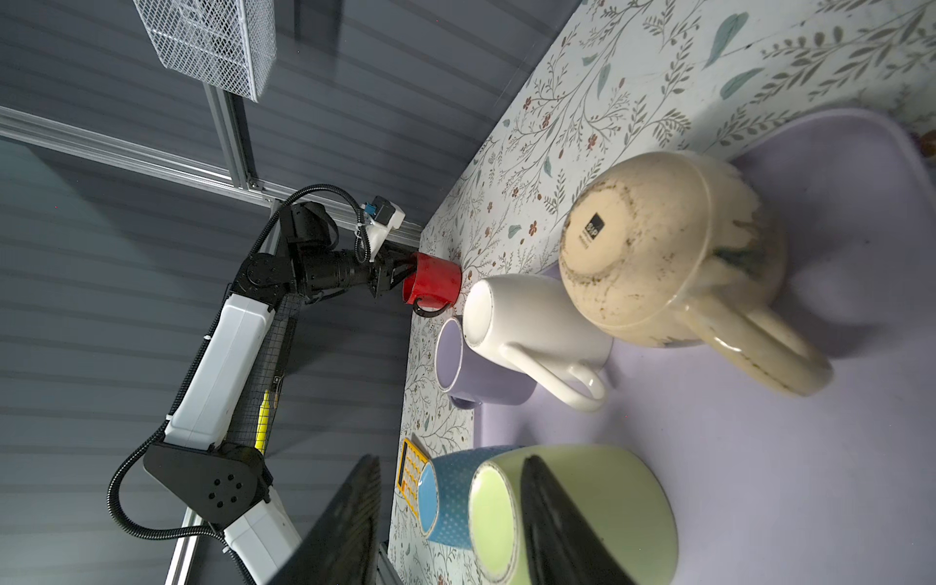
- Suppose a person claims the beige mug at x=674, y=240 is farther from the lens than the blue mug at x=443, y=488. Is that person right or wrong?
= wrong
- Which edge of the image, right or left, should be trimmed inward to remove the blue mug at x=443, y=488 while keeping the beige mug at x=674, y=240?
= left
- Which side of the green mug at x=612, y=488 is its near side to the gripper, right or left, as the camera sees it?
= left
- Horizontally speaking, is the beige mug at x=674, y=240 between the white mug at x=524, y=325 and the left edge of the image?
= no
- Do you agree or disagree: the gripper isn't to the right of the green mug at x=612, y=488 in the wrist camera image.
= agree
